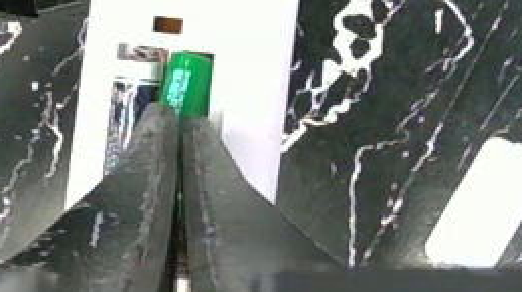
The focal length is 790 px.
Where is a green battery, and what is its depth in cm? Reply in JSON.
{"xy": [190, 71], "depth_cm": 15.6}
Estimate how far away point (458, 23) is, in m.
0.357
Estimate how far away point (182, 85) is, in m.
0.156
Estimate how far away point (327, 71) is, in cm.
36.6
